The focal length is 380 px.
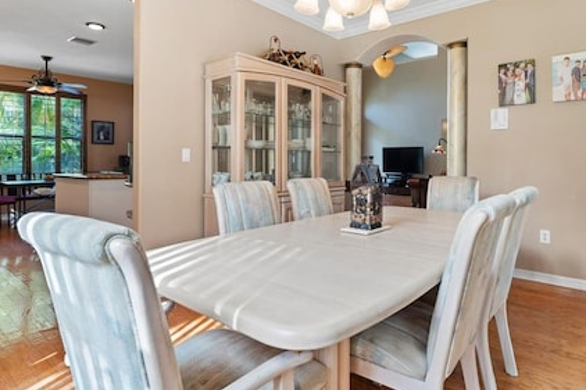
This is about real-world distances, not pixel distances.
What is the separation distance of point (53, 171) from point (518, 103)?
7394 millimetres

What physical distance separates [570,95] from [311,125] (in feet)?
7.08

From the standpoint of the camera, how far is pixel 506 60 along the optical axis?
3.10m

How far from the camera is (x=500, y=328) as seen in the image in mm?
1767

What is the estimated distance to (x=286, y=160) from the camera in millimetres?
3278

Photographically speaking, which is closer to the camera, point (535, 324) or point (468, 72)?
point (535, 324)

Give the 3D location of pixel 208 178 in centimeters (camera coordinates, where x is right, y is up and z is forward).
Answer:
(-65, 14, 312)

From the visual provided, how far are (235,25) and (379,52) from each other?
186 centimetres

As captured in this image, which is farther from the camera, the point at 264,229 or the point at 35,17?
the point at 35,17

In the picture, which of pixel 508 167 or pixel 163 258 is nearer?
pixel 163 258

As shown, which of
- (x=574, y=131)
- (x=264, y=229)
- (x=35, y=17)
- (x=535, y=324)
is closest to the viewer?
(x=264, y=229)

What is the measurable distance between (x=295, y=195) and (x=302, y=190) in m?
0.06

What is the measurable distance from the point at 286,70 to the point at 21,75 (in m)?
5.71

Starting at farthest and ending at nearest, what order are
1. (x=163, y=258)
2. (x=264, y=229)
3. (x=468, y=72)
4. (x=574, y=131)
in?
(x=468, y=72) > (x=574, y=131) > (x=264, y=229) > (x=163, y=258)

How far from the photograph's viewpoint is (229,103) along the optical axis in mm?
2972

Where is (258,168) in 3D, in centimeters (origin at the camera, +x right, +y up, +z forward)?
(-26, 23, 316)

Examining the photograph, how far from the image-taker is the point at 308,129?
3.56 m

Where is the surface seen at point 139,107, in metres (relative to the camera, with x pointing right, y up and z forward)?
(-1.02, 0.61, 2.70)

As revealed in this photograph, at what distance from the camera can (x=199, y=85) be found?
3.04 metres

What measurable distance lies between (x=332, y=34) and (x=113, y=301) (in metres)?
4.21

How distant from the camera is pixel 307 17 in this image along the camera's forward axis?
384cm

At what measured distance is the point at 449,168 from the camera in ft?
12.0

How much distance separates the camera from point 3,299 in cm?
303
